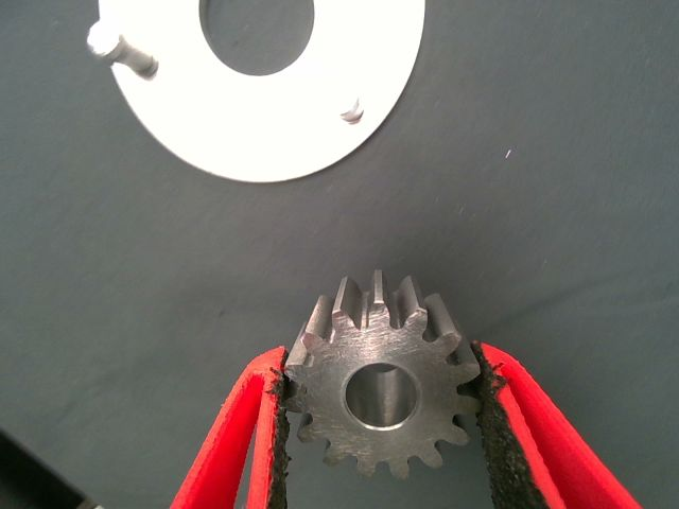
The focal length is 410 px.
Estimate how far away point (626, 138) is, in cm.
16.7
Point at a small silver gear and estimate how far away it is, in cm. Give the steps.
Position in the image: (395, 410)
Edges: (293, 346), (477, 404)
Span in the image = sqrt((477 - 293)^2 + (404 - 346)^2) = 193 px
Real span ≈ 4.1 cm
Depth = focal length * real span / span in the image = 410 * 4.1 / 193 = 8.7 cm
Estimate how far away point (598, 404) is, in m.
0.194
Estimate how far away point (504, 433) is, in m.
0.074
